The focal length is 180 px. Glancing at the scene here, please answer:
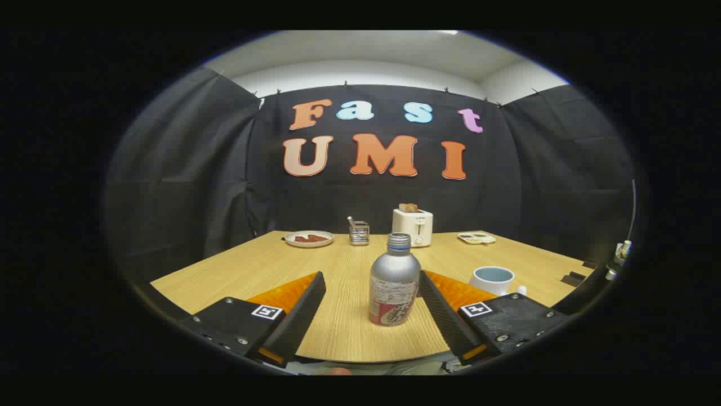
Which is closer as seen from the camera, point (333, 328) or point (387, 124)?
point (333, 328)

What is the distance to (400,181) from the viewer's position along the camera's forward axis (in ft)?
2.849

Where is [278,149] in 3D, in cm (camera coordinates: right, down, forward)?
(-46.7, -38.6, 88.5)

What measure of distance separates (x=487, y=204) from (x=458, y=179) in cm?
24.3

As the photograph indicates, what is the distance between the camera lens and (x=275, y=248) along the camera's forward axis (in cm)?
63.4

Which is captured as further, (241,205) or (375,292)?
(241,205)

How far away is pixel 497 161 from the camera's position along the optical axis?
2.755 ft

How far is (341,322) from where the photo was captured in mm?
229

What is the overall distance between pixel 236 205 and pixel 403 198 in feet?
2.887

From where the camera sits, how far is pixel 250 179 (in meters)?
0.874

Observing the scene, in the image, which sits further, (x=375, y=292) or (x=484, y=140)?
(x=484, y=140)

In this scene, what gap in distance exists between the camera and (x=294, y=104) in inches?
34.10

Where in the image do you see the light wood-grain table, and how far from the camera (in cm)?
[259, 265], 45.7 cm

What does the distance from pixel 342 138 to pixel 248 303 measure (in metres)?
0.928

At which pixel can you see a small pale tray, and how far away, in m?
(476, 238), 0.706 m

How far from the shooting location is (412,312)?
24.8cm

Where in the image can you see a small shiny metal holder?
[359,232]

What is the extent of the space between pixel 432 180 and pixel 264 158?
0.900 m

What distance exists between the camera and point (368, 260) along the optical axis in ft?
1.791

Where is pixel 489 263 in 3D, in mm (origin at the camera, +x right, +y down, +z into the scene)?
(376, 180, 440)
